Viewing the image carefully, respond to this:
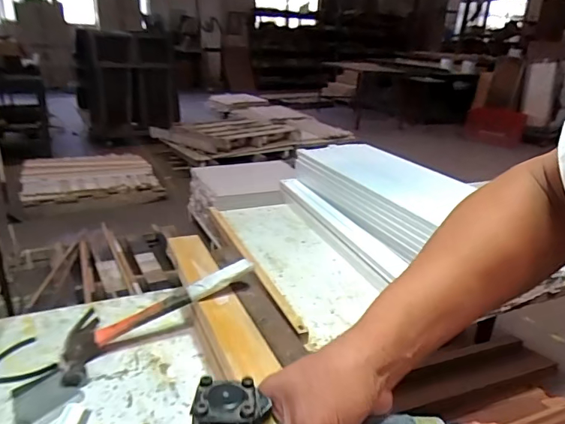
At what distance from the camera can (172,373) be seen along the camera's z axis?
60.4cm

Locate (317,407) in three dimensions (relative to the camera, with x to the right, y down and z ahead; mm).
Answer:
(21, 121, 274)

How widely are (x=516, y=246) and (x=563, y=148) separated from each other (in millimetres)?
77

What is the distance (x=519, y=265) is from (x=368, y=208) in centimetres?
63.4

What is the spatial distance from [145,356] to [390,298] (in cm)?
43.8

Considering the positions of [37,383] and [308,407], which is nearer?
[308,407]

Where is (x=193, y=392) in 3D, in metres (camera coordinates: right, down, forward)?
(-0.116, 0.234, 0.572)

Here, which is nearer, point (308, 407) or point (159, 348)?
point (308, 407)

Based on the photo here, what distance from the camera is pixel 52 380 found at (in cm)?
57.6

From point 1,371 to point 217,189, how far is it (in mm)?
1987

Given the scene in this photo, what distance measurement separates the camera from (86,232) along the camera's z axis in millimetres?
2456

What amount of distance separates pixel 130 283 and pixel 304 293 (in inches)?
54.92

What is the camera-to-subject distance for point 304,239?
1.018m

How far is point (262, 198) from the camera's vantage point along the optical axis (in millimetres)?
2576

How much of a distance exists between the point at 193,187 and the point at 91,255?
30.12 inches

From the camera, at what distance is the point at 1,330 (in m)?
0.666

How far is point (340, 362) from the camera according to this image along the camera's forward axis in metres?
0.288

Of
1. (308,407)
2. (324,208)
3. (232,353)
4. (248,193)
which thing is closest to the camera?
(308,407)

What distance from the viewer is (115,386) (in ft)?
1.887

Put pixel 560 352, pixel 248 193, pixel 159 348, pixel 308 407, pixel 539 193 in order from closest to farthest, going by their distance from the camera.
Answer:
1. pixel 308 407
2. pixel 539 193
3. pixel 159 348
4. pixel 560 352
5. pixel 248 193

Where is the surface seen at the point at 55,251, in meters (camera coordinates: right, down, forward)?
(-1.132, 0.198, 2.178)

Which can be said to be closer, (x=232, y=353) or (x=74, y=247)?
(x=232, y=353)

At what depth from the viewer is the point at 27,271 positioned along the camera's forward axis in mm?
2183
